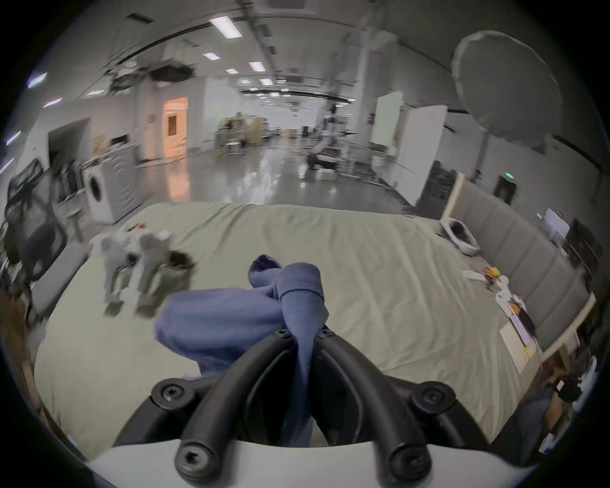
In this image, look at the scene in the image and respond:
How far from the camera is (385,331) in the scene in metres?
0.39

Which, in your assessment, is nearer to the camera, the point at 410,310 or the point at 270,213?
the point at 410,310

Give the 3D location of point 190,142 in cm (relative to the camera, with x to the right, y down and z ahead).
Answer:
(-421.1, -378.1, 508.3)

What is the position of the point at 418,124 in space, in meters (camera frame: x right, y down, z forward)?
(1.993, -2.117, 2.285)

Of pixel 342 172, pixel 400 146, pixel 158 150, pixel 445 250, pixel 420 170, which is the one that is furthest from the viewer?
pixel 158 150

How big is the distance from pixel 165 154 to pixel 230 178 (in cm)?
472.3

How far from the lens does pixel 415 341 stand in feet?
1.19

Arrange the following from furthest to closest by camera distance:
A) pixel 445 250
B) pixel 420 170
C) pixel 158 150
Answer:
1. pixel 158 150
2. pixel 420 170
3. pixel 445 250

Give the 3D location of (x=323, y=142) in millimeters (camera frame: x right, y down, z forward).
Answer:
(418, -2258, 3541)

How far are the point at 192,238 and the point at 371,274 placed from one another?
0.66 metres

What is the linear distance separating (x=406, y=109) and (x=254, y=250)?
4.11 metres

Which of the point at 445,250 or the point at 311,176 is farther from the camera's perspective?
the point at 311,176

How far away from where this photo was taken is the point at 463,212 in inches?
33.61

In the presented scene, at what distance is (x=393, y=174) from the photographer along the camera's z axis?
3.33 m

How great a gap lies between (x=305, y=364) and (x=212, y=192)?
283.1cm

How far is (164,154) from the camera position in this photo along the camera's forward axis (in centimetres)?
483.0

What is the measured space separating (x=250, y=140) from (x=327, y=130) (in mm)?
3753

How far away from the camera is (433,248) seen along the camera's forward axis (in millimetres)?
745

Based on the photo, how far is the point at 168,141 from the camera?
4.73 metres

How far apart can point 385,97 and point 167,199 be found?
485.1cm

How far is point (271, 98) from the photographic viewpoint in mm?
5144

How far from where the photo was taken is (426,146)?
212.6 centimetres
